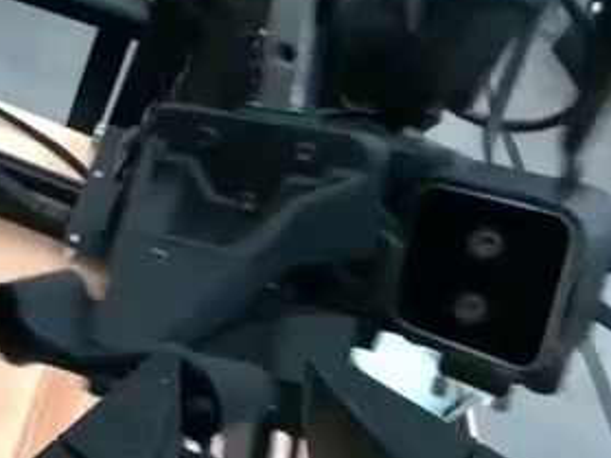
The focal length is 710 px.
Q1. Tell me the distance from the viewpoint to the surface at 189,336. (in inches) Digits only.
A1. 5.4

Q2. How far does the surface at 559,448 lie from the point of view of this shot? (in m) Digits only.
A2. 2.235

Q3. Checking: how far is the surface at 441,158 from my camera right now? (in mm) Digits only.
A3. 209

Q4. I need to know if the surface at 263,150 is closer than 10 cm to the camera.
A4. No.

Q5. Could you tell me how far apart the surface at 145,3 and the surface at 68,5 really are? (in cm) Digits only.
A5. 10.9

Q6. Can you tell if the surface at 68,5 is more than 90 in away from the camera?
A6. No.

